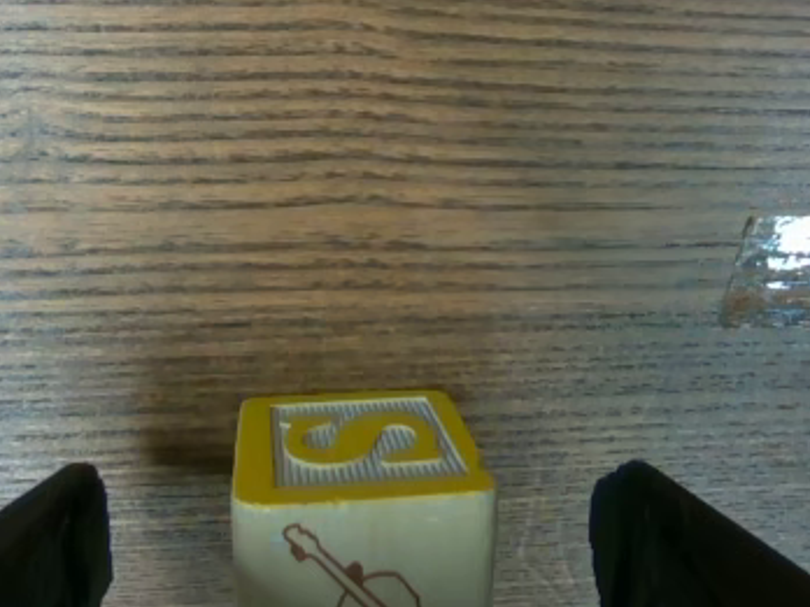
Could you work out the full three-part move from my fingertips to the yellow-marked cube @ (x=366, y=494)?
right: 0.1 centimetres / up: 0.9 centimetres / back: 0.7 centimetres
